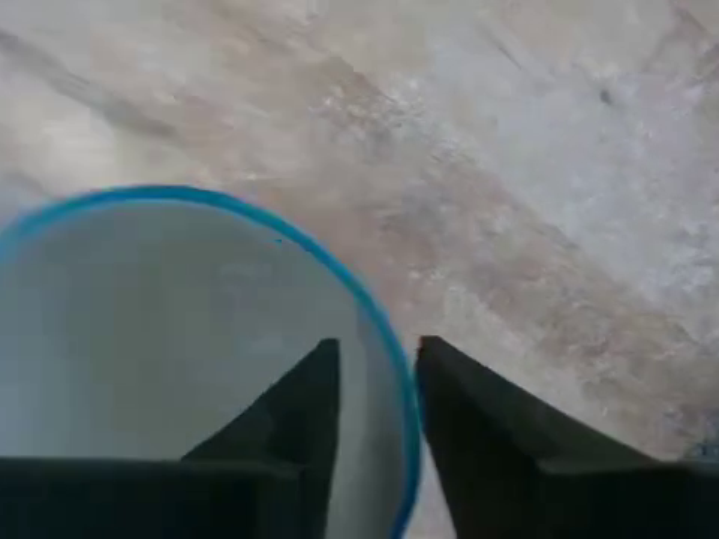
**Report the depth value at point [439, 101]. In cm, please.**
17.2 centimeters.

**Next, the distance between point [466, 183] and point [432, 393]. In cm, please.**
10.1 centimeters.

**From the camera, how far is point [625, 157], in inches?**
6.9 inches.

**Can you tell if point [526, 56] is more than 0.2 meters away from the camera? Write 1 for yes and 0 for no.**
0

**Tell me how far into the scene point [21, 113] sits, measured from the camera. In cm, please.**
15.8 centimeters.

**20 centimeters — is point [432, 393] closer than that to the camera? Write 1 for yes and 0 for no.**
1

